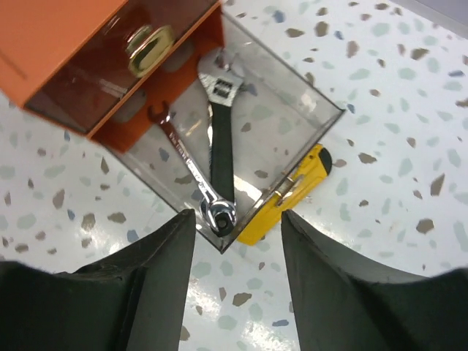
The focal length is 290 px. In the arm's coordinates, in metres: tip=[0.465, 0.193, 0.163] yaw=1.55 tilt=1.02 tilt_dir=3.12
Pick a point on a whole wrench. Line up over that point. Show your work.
Whole wrench: pixel (218, 211)
Going straight down, the gripper lands at: (238, 218)
Offset right in the picture ≈ -0.020 m
Offset up in the picture ≈ 0.007 m
Picture right, in the arm's axes = (cos(yaw), sin(yaw)) = (cos(1.55), sin(1.55)) = (0.021, 1.000)
Picture up, in the arm's axes = (-sin(yaw), cos(yaw)) = (-1.000, 0.021)
Move = offset right · picture right + offset up · picture up = -0.020 · (0.021, 1.000) + 0.007 · (-1.000, 0.021) = (-0.007, -0.020) m
Goal = tip + move = (0.465, 0.193) + (-0.007, -0.020) = (0.458, 0.173) m
Length of the move = √((-0.007)² + (-0.020)²) = 0.021 m
Lined up before moving (within 0.02 m)? 0.021 ≥ 0.02, so no
